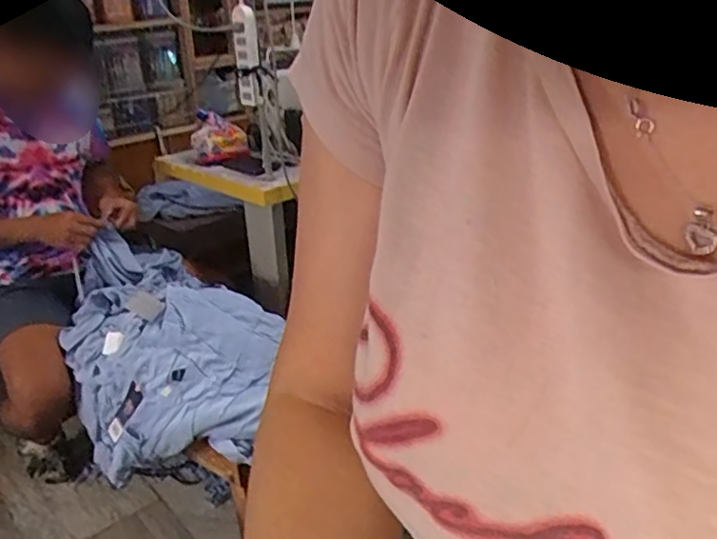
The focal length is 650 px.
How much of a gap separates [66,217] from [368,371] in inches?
60.65

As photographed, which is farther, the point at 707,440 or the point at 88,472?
the point at 88,472

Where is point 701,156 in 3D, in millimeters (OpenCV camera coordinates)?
(95, -31, 181)

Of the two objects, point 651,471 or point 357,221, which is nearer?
point 651,471

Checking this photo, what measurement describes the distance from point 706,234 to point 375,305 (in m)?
0.115

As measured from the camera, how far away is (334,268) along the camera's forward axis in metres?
0.312

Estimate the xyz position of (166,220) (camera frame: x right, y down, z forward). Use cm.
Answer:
(-66.4, -17.1, 224.3)

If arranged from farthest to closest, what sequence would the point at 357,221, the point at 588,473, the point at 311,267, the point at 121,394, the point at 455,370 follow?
the point at 121,394
the point at 311,267
the point at 357,221
the point at 455,370
the point at 588,473

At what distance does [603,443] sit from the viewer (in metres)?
0.188

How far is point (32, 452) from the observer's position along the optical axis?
1.712 metres

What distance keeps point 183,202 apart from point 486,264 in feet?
7.281

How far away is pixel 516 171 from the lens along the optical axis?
0.214 m

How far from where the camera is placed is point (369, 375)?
9.91 inches

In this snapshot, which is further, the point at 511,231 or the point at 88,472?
the point at 88,472

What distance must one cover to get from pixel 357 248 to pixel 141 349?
98.9 centimetres

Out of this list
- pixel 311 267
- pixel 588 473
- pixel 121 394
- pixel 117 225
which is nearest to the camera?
pixel 588 473

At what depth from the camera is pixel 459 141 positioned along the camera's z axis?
227 millimetres

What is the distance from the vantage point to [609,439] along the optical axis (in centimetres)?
18.6

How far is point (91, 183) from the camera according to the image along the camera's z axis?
1719mm

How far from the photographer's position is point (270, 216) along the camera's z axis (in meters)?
1.671

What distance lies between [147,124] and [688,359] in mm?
2526

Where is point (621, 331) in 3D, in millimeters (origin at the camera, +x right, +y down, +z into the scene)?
(76, 18, 189)

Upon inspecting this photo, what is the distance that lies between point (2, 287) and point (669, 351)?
152.3 cm
